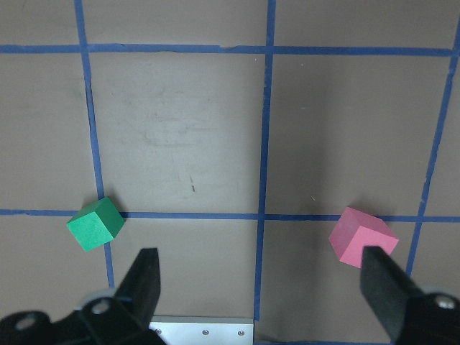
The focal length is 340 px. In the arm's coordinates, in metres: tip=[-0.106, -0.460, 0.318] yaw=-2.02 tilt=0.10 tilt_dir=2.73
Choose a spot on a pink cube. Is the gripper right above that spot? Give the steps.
Pink cube: at (358, 229)
Where the gripper would land: (247, 128)
Gap right in the picture: about 0.144 m
Gap up in the picture: about -0.128 m
Picture right, in the arm's axes = (cos(yaw), sin(yaw)) = (cos(-2.02), sin(-2.02)) = (-0.434, -0.901)
Picture up, in the arm's axes = (-sin(yaw), cos(yaw)) = (0.901, -0.434)
Move = gap right * picture right + gap up * picture up = 0.144 * (-0.434, -0.901) + (-0.128) * (0.901, -0.434) = (-0.178, -0.074) m
Goal = tip + move = (-0.106, -0.460) + (-0.178, -0.074) = (-0.284, -0.534) m
Distance to move = sqrt((-0.178)^2 + (-0.074)^2) = 0.193 m
Lined up (within 0.02 m)? 0.193 >= 0.02, so no
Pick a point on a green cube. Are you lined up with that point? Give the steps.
Green cube: at (98, 222)
Where the gripper would land: (247, 128)
Gap right in the picture: about -0.204 m
Gap up in the picture: about -0.113 m
Picture right, in the arm's axes = (cos(yaw), sin(yaw)) = (cos(-2.02), sin(-2.02)) = (-0.434, -0.901)
Picture up, in the arm's axes = (-sin(yaw), cos(yaw)) = (0.901, -0.434)
Move = gap right * picture right + gap up * picture up = -0.204 * (-0.434, -0.901) + (-0.113) * (0.901, -0.434) = (-0.013, 0.233) m
Goal = tip + move = (-0.106, -0.460) + (-0.013, 0.233) = (-0.119, -0.227) m
Distance to move = sqrt((-0.013)^2 + 0.233^2) = 0.233 m
Lined up (within 0.02 m)? 0.233 >= 0.02, so no
